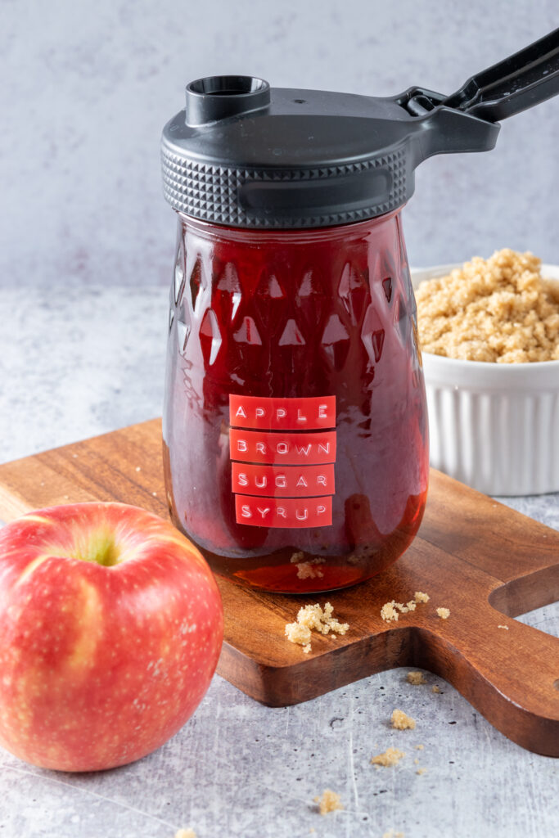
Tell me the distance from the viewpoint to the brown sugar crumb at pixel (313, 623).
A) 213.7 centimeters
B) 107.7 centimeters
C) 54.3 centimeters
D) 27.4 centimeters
C
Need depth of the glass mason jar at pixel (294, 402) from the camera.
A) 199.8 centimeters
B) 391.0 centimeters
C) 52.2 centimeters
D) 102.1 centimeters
C
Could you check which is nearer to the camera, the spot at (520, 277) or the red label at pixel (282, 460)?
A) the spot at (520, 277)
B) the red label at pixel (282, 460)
B
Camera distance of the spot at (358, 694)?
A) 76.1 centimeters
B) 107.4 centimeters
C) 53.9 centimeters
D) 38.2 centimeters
C
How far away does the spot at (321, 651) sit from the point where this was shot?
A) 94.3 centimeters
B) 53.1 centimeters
B
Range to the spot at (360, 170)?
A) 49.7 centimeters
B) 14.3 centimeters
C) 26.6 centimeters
A
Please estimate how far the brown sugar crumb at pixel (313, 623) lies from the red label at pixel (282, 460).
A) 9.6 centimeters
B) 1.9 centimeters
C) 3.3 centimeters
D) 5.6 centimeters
D
